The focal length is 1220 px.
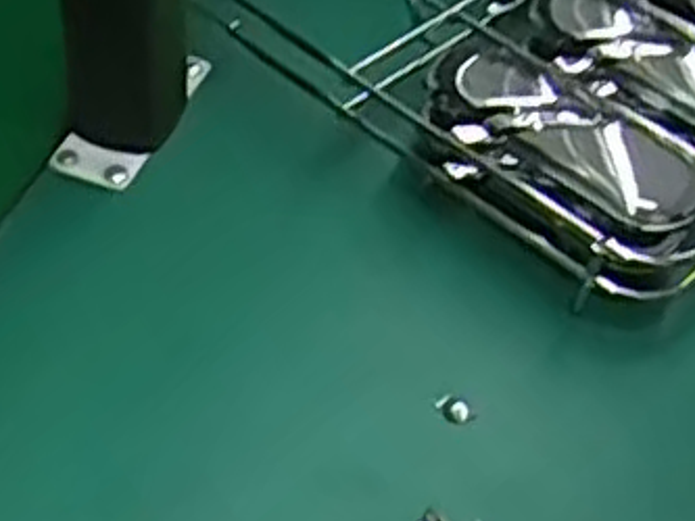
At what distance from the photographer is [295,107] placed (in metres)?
0.587

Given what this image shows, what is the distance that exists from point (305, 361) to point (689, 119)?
208 millimetres

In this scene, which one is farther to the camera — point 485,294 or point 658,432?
point 658,432

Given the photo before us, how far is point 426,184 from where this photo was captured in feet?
1.859

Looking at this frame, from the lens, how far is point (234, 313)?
55.7cm

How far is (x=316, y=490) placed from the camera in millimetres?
514

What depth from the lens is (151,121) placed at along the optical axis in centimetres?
55.1

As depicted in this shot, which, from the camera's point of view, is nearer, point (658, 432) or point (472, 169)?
point (472, 169)

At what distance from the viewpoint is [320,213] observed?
0.559 meters

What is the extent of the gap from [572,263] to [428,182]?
0.079m

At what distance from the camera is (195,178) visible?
0.570 m

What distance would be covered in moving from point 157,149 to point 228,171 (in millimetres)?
35

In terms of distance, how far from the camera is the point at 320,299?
1.809 feet

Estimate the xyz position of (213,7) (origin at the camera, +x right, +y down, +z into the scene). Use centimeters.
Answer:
(-6.7, -12.5, 61.1)

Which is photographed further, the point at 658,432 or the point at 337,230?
the point at 658,432

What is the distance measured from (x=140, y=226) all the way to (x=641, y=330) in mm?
232

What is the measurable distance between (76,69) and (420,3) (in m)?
0.177

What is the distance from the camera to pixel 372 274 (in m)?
0.548

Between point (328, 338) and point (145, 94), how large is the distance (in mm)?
135

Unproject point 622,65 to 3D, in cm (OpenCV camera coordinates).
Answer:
(13.0, -9.2, 59.8)

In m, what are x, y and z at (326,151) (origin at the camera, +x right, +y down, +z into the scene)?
(-0.010, -0.051, 0.578)
